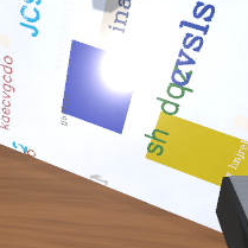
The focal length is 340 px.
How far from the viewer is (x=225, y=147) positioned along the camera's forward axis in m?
0.19

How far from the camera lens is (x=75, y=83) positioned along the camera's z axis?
0.19m

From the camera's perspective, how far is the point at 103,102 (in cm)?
19.4

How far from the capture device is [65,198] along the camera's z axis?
0.26 m

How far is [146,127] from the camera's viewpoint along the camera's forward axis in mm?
195

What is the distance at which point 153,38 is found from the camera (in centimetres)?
16.6

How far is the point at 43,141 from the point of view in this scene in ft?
0.74

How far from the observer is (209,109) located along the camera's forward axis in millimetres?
178
